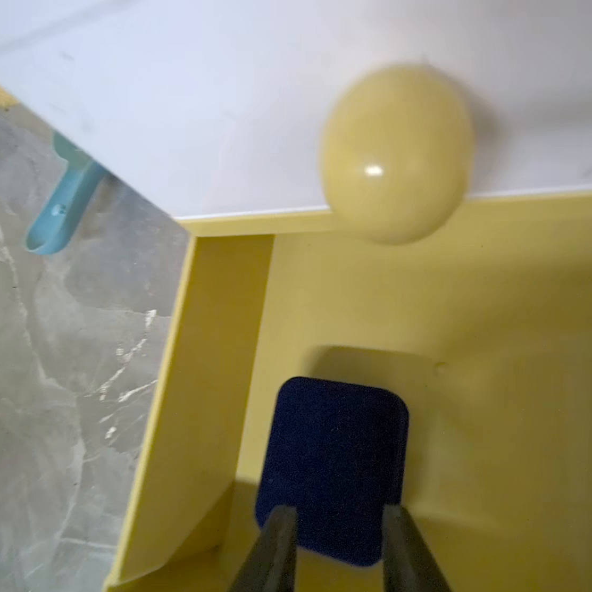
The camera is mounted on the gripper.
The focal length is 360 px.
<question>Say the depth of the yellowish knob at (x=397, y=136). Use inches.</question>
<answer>2.2in</answer>
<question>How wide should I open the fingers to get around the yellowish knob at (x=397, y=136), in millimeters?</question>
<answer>26mm</answer>
